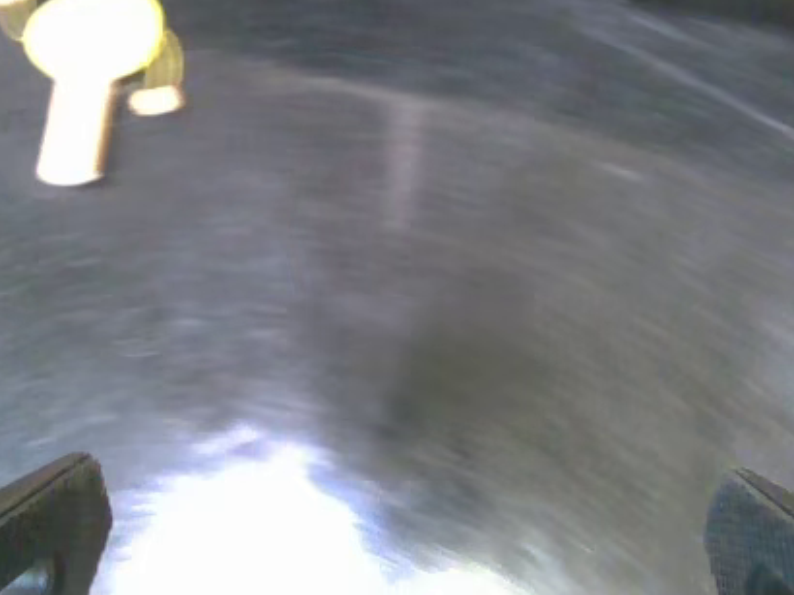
Depth-wise, along the approach, the rattle located at x=82, y=57 lies in front of the fingers by 24.6 centimetres.
The lateral correction needed for the rattle located at x=82, y=57 is to the left.
In the gripper frame, the vertical correction needed to align with the rattle located at x=82, y=57 is 2.2 centimetres up.
